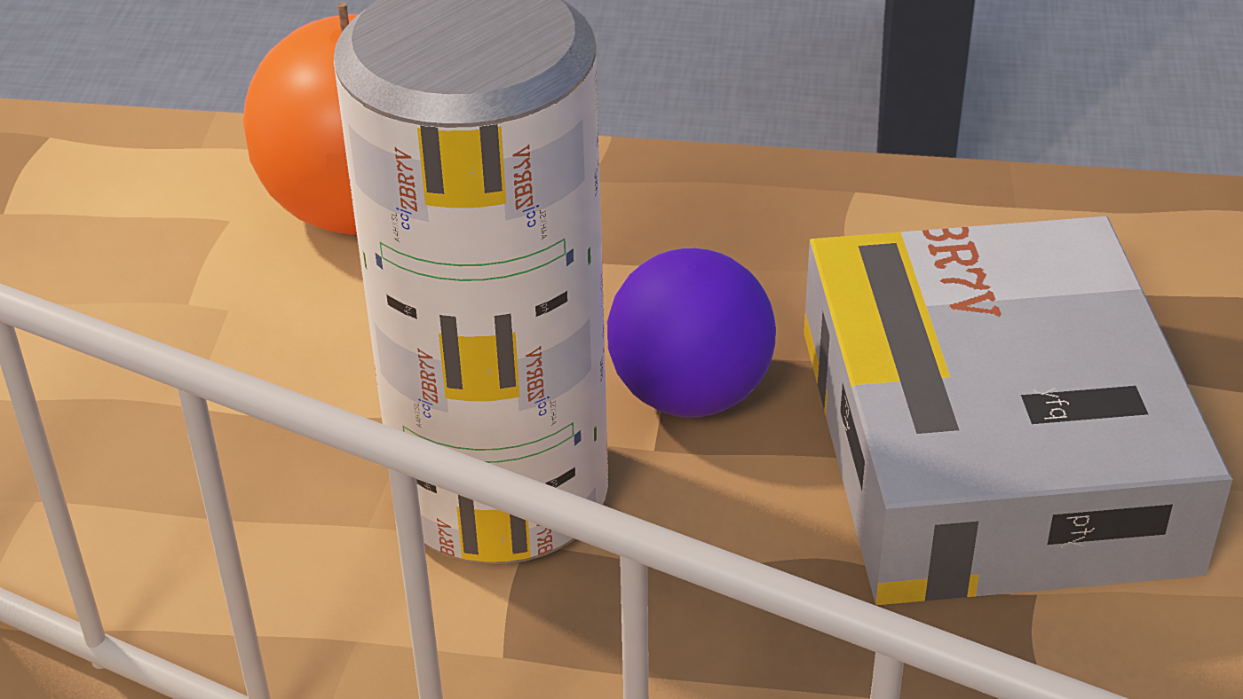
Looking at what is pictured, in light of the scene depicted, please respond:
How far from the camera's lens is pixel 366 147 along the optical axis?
1.272 ft

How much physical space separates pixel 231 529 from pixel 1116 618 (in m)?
0.203

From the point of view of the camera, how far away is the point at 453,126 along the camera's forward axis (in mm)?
374

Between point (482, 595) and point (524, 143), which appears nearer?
point (524, 143)

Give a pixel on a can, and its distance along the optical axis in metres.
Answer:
(482, 247), 0.394 metres

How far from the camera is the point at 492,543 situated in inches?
17.81

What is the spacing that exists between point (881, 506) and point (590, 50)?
0.403 ft

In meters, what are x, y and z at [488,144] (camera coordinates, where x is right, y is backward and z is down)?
(-0.026, -0.377, -0.040)

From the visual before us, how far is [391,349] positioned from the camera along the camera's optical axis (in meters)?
0.424

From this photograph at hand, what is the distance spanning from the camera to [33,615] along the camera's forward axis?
0.443 m

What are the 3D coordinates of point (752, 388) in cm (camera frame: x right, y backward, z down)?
(3.3, -48.6, 1.0)

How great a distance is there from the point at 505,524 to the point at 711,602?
5.1 cm

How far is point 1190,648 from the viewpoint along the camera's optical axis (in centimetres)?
44.0

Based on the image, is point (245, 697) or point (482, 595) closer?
point (245, 697)

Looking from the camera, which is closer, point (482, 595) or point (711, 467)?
point (482, 595)

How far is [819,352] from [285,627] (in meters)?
0.152

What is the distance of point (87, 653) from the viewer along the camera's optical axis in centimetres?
43.6

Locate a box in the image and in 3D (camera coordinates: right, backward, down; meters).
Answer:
[1008,412], at (0.090, -0.450, 0.015)

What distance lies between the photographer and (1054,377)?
0.459m
